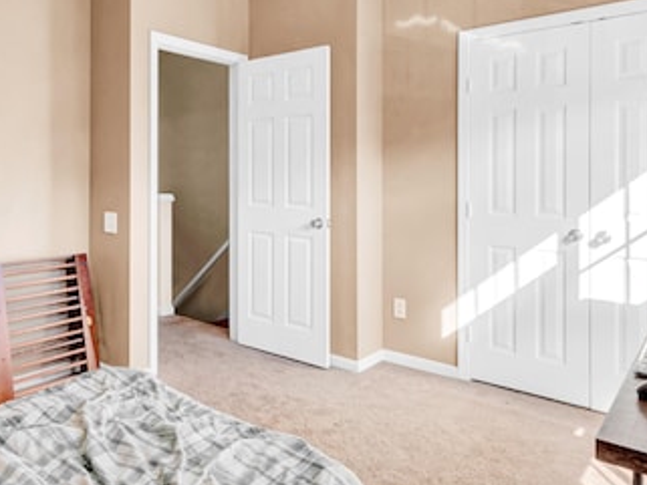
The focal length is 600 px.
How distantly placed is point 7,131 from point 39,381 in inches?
55.7

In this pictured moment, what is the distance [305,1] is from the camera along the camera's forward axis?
4.07 m

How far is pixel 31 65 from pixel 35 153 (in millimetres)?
514

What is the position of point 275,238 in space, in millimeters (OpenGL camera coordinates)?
(-364, 38, -4315)

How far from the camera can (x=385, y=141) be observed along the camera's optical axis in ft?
13.8

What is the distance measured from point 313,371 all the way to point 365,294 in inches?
24.2

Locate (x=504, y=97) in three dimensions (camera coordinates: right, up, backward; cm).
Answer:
(106, 88, -371)

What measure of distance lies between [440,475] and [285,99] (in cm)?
255

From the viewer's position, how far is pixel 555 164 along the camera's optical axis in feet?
11.9

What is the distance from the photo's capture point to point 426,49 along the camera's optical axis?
13.1 ft

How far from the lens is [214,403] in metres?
3.48

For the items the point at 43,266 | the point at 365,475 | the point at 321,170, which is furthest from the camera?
the point at 321,170

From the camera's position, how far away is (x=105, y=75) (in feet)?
11.4

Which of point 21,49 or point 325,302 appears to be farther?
point 325,302

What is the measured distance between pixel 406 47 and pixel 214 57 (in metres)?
1.31

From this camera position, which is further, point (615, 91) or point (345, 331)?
point (345, 331)

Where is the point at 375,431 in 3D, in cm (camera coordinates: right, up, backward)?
(24, -95, -323)

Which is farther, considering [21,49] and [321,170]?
[321,170]

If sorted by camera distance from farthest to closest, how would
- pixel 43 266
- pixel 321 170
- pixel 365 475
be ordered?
pixel 321 170
pixel 43 266
pixel 365 475

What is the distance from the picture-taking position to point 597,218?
352 cm

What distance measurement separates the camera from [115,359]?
3572mm

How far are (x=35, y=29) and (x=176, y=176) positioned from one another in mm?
2445

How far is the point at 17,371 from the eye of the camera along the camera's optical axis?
3220 mm
